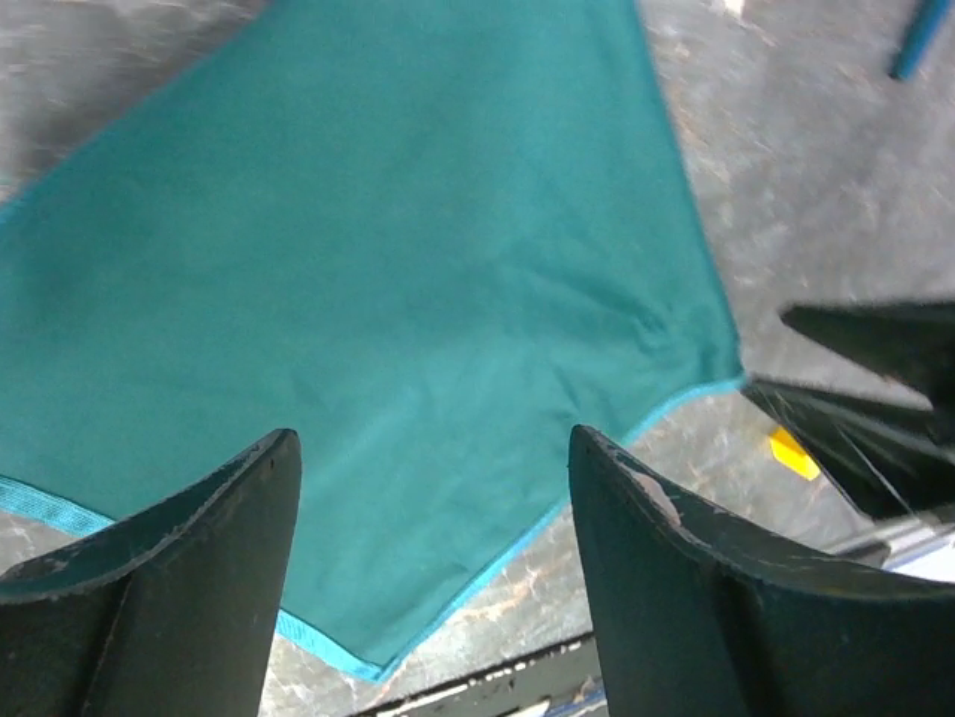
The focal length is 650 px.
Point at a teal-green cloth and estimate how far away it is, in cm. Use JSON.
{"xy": [305, 253], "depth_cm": 19.4}
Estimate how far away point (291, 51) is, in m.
0.17
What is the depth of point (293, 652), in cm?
27.3
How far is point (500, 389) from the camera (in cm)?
26.1
